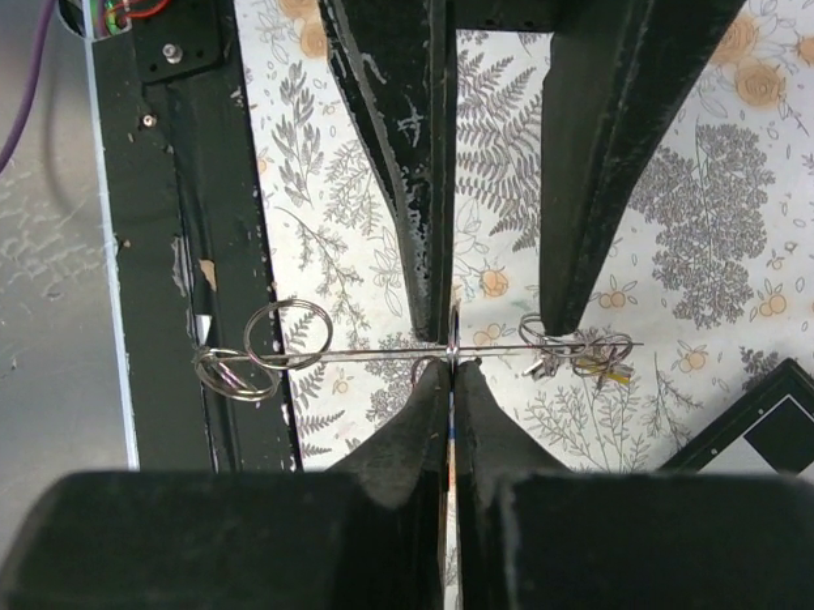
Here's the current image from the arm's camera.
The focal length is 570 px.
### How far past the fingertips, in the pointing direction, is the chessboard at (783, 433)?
Estimated 0.07 m.

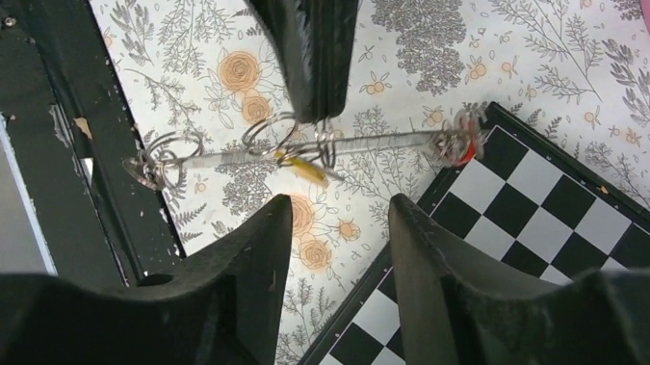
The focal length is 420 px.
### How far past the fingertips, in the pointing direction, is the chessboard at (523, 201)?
Estimated 0.12 m.

